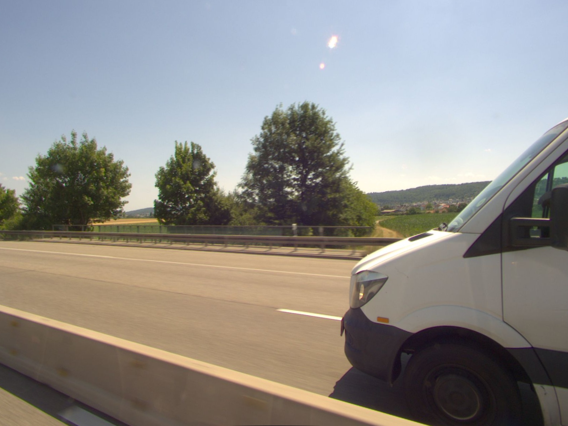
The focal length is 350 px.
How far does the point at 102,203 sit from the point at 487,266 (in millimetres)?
34315

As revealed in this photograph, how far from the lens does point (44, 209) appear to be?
3338 centimetres

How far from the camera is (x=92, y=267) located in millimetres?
11424

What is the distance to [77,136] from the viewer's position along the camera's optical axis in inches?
1201

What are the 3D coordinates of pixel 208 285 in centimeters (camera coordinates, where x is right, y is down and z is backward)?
(-180, 167, -825)

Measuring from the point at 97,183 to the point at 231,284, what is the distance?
2811 centimetres

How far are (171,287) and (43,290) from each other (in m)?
2.78

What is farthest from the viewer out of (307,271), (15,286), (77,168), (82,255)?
(77,168)

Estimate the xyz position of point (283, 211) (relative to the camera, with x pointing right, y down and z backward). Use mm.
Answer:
(-61, -139, -28326)

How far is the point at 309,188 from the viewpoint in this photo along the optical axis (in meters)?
27.2

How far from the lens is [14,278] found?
362 inches

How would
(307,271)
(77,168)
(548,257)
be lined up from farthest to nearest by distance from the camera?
(77,168), (307,271), (548,257)

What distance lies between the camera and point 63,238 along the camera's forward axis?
26.9 metres

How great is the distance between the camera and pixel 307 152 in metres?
27.0

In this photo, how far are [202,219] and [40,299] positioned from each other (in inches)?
967

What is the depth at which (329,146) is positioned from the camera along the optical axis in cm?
2618

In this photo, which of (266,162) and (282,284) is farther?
(266,162)

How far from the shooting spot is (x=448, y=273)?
2.69m

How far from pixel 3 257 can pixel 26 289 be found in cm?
908

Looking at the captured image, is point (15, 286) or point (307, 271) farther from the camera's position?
point (307, 271)

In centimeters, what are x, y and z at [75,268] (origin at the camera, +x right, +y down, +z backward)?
(-682, 174, -1114)

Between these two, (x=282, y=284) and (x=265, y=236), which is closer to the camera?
(x=282, y=284)

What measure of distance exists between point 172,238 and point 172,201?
1429 centimetres
